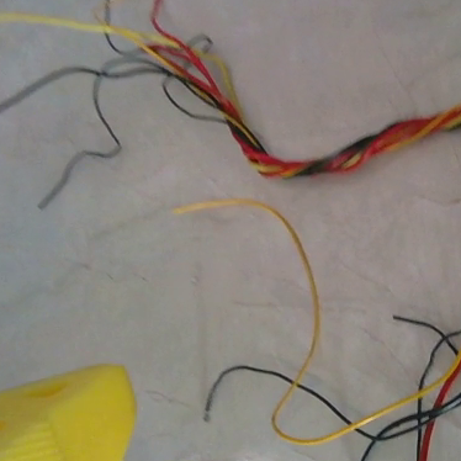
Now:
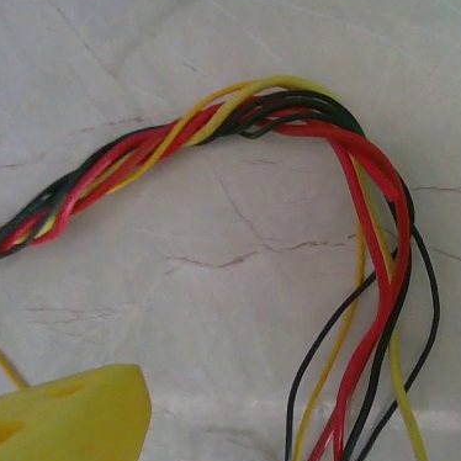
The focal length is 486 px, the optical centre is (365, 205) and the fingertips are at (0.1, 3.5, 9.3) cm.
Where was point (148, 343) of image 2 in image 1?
[387, 244]
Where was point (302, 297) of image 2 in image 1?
out of view
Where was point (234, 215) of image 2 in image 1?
[460, 174]
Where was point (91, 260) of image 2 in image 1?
[365, 189]
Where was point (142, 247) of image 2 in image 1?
[398, 185]
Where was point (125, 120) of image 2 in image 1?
[406, 113]
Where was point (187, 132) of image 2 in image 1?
[444, 121]
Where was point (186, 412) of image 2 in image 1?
[400, 292]
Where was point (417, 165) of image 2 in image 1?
out of view
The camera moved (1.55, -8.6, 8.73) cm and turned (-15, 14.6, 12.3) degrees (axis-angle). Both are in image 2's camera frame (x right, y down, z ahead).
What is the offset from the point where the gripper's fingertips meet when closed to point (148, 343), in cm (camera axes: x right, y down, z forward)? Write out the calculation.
Same point in image 1: (387, 244)
Lens distortion: small
Without the rotation = (387, 244) rotated by (15, -14.6, -12.3) degrees = (255, 123)
Parallax in y = 123 - 343 = -220 px
Pixels from centre = 123 - 205 = -82 px
Depth = (focal length · move down - pixels from centre · move ahead) / parallax = (486 · (-8.6) - (-82) · 8.73) / (-220) = (-4179.6 - (-715.86)) / (-220) = -3463.74 / (-220) = 15.7 cm
Right of the camera = (x - centre x) · depth / focal length = (148 - 365) · 15.7 / 486 = -7.0 cm
Down from the camera = (y - centre y) · depth / focal length = (343 - 205) · 15.7 / 486 = 4.5 cm
From the fingertips = (right, down, depth) - fingertips = (-7.0, 4.5, 15.7) - (0.1, 3.5, 9.3) = (-7.1, 1.0, 6.4) cm
Between the fingers? no
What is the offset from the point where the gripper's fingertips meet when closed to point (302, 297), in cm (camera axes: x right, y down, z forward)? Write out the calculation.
Same point in image 1: out of view, so can't triangulate
Depth ≈ 15.0 cm
Right of the camera = (x - centre x) · depth / focal length = (302 - 365) · 15.0 / 486 = -1.9 cm
Down from the camera = (y - centre y) · depth / focal length = (297 - 205) · 15.0 / 486 = 2.8 cm
From the fingertips = (right, down, depth) - fingertips = (-1.9, 2.8, 15.0) - (0.1, 3.5, 9.3) = (-2.0, -0.7, 5.7) cm
Between the fingers? no
